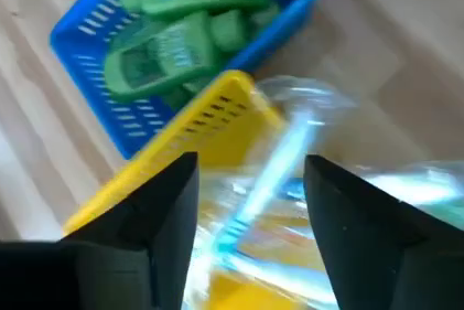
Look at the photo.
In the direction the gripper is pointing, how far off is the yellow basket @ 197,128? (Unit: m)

~0.094m.

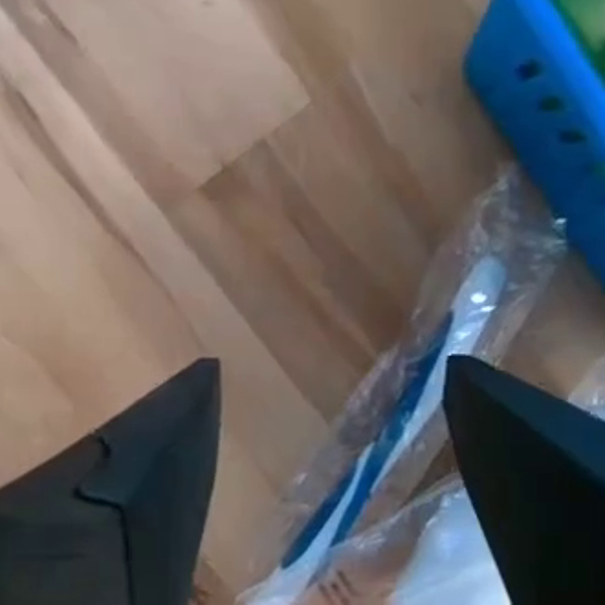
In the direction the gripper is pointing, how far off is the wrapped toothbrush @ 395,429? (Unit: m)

~0.024m.

